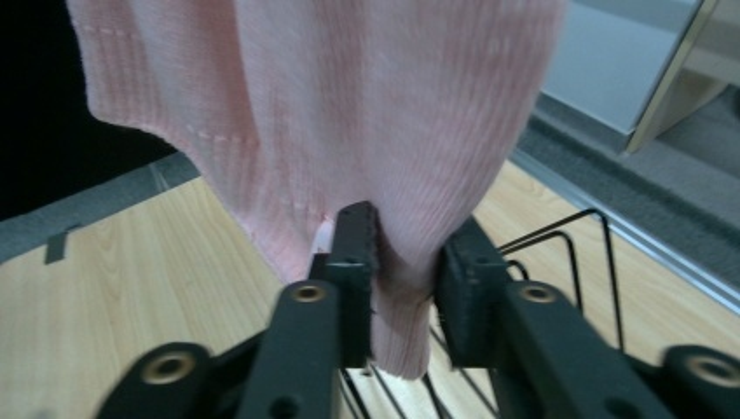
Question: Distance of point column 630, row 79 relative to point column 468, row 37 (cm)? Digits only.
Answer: 142.5

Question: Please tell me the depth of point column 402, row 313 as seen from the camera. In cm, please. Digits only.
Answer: 11.0

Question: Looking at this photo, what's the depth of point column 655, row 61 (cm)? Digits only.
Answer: 109.9

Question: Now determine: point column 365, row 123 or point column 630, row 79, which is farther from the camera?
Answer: point column 630, row 79

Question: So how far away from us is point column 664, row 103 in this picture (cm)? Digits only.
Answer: 118.6

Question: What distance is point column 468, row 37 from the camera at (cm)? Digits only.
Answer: 6.7

